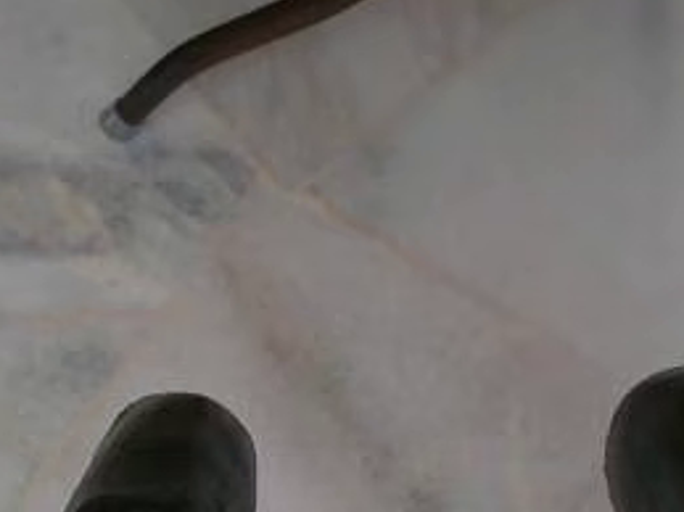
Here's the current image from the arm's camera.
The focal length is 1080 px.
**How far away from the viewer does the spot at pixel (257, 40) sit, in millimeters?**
Close to 699 millimeters.

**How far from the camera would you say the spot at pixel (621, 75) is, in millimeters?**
Close to 727 millimeters.

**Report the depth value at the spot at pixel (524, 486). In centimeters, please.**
Somewhere near 65.0 centimeters.

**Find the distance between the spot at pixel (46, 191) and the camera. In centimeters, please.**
Its depth is about 77.4 centimeters.

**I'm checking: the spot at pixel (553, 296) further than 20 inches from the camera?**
yes

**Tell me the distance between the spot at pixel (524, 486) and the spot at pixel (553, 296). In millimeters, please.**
That's roughly 124 millimeters.

